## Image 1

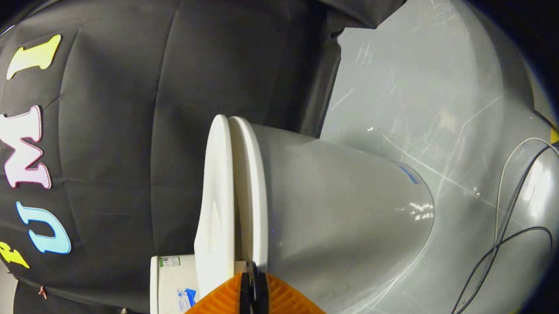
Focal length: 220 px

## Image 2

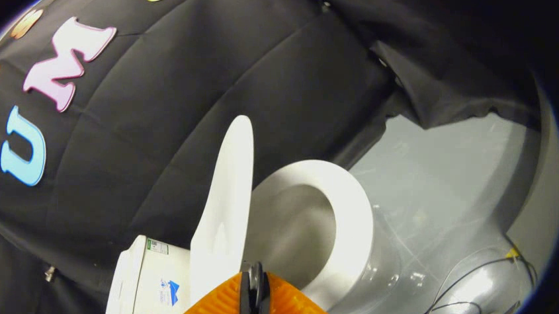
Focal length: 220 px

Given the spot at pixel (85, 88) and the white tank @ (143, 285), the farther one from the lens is the spot at pixel (85, 88).
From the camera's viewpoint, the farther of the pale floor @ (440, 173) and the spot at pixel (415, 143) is the spot at pixel (415, 143).
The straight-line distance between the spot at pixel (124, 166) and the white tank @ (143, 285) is 45.9 centimetres.
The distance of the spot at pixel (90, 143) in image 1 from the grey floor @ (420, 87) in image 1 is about 95.3 centimetres.
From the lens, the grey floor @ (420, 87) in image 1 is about 41.2 centimetres away.
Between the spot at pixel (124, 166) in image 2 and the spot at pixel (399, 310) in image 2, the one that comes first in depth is the spot at pixel (399, 310) in image 2.
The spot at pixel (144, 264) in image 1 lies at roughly 71.1 centimetres from the camera.
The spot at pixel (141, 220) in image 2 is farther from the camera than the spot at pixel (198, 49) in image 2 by 10.5 centimetres.
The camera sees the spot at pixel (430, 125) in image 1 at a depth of 38.5 centimetres.
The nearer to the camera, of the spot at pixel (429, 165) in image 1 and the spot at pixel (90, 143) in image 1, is the spot at pixel (429, 165) in image 1.
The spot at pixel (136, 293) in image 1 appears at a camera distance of 73.0 centimetres.
